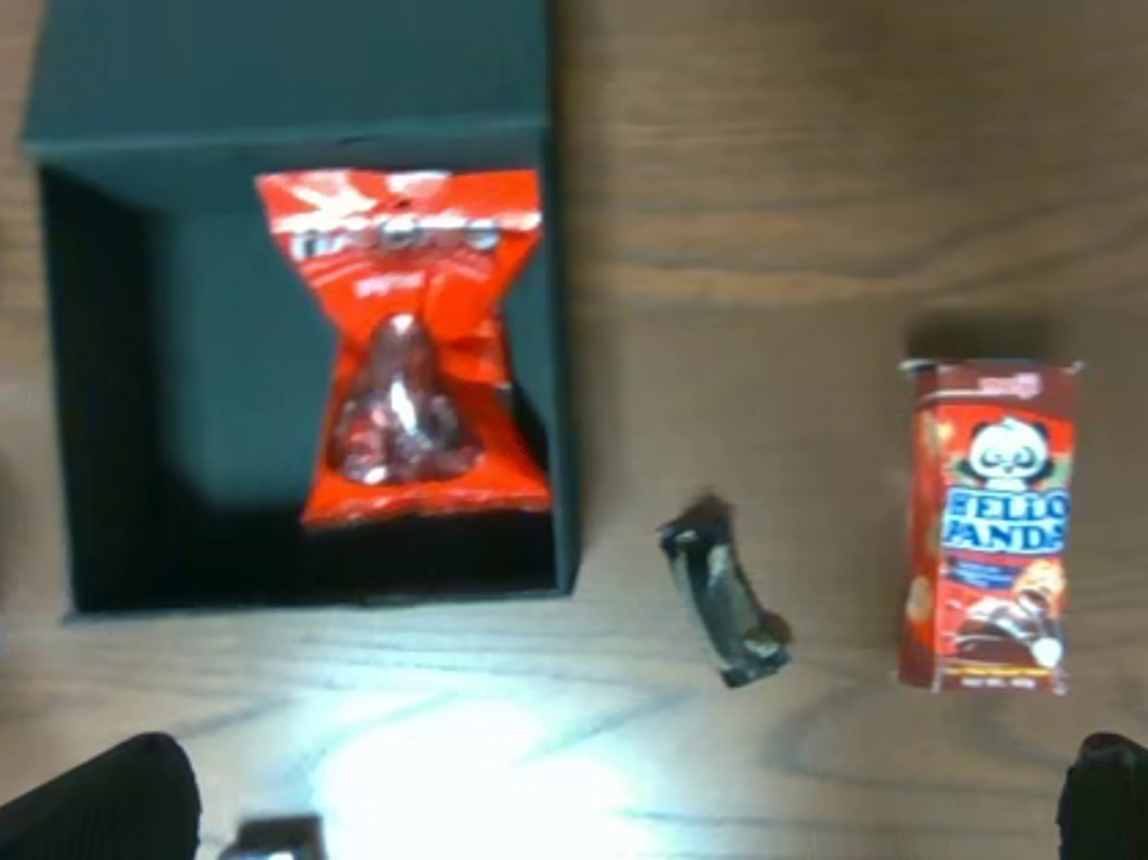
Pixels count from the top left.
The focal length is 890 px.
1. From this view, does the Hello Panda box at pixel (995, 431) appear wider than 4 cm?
Yes
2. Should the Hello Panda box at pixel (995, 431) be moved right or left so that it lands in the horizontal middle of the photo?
left
